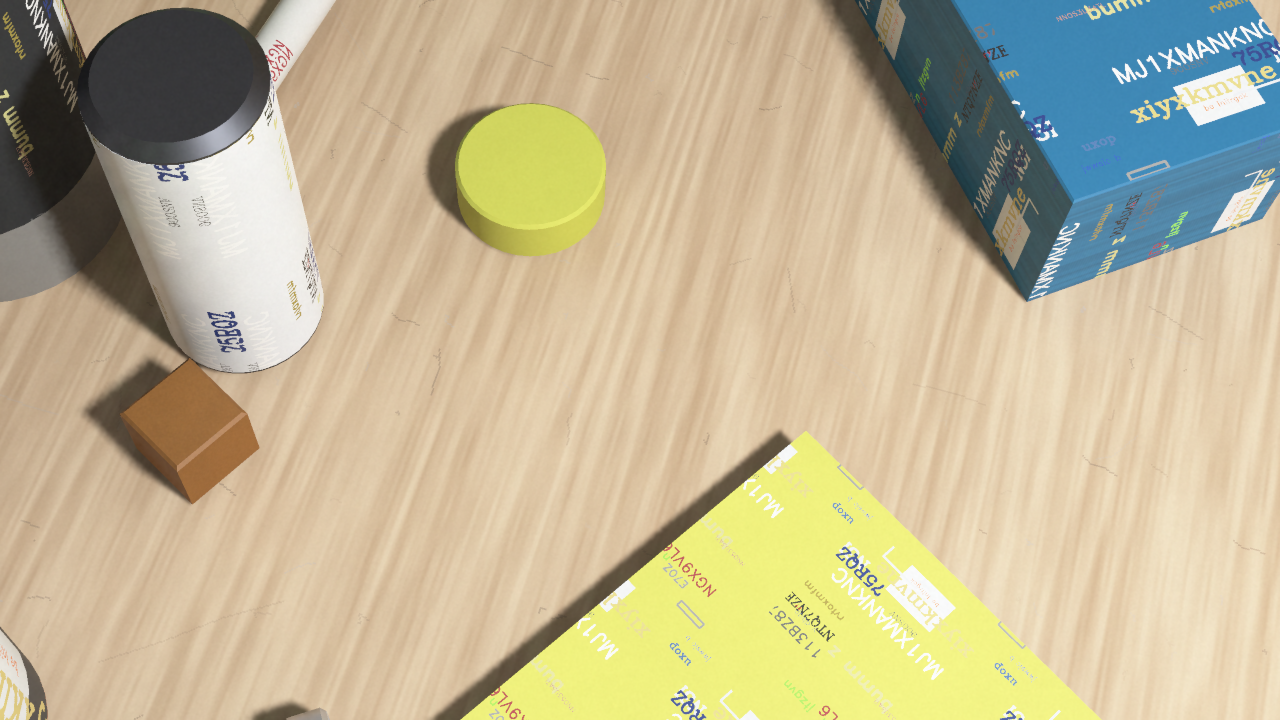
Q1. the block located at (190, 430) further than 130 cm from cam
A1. no

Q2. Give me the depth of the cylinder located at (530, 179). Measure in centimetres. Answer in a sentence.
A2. The camera is separated from the cylinder located at (530, 179) by 62.0 cm.

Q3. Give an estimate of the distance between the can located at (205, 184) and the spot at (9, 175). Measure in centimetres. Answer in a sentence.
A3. A string stretched from the can located at (205, 184) to the spot at (9, 175) would measure 9.6 cm.

